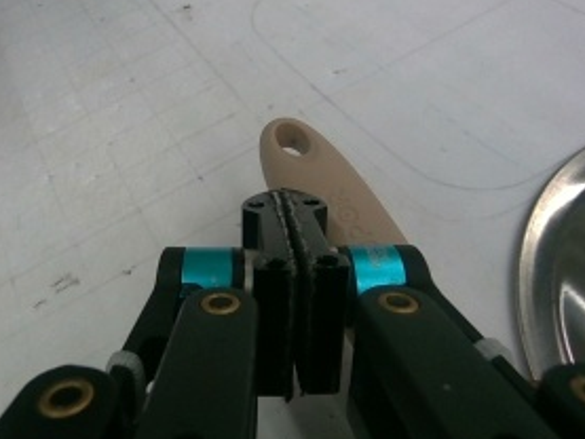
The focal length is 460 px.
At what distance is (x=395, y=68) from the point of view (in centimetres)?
18.0

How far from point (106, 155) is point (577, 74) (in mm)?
170

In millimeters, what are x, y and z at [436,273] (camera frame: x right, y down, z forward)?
(39, 15, 133)

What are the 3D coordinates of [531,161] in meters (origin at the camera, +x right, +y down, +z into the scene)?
(0.073, -0.018, 0.152)

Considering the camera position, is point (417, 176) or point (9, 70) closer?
point (417, 176)

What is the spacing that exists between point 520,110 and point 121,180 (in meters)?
0.139

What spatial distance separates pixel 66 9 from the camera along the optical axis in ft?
0.747

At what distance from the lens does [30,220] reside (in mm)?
153

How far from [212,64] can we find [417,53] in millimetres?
82

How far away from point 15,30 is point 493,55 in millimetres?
225

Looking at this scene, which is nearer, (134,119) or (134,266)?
(134,266)

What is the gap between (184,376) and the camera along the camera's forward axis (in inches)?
2.05

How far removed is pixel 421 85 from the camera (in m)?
0.174

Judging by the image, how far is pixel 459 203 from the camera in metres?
0.145

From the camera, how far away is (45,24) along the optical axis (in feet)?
0.729

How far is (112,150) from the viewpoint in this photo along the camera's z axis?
6.62 inches

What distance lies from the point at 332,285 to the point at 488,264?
76 millimetres

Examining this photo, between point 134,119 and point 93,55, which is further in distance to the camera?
point 93,55

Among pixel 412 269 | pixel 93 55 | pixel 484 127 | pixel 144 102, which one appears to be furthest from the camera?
pixel 93 55

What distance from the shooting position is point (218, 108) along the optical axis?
176 millimetres

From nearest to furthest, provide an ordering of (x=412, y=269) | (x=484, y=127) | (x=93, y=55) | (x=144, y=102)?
(x=412, y=269) < (x=484, y=127) < (x=144, y=102) < (x=93, y=55)

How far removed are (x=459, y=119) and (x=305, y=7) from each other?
91 millimetres

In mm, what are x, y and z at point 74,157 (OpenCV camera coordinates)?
(-84, -24, 169)
